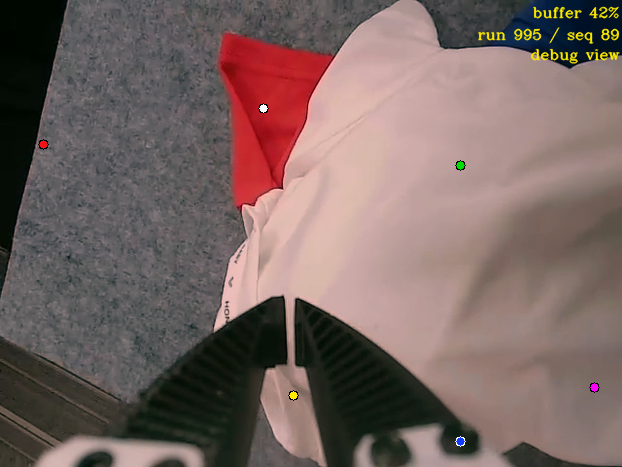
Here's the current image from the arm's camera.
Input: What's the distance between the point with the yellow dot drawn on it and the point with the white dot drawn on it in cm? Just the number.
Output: 16.2
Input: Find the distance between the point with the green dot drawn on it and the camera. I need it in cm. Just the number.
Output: 16.9
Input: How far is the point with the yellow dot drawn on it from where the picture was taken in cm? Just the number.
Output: 19.0
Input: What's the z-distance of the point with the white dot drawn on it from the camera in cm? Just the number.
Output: 26.0
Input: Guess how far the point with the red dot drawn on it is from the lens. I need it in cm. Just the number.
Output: 31.6
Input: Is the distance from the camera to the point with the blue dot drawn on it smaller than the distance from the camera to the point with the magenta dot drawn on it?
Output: yep
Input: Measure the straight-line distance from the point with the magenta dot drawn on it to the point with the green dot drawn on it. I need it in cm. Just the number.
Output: 10.2
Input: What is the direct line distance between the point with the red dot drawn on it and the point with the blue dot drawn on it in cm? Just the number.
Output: 33.8
